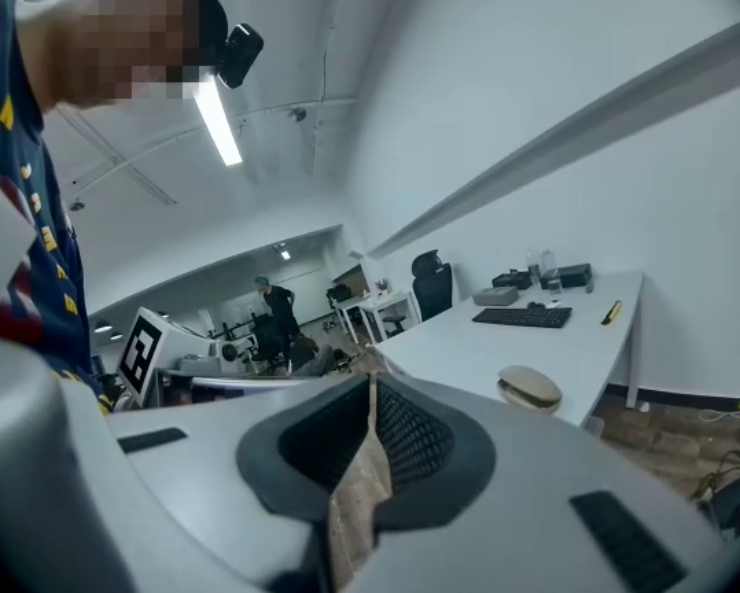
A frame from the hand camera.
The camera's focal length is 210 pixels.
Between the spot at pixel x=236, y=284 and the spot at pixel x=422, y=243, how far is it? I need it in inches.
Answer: 190.1 in
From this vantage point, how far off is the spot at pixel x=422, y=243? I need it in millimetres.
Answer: 2135 mm
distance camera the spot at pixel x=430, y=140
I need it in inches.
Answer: 47.1 in
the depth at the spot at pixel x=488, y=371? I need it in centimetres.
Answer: 56.3 cm
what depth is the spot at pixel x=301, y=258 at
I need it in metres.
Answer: 5.415 m
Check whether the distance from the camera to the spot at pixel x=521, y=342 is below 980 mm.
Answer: yes
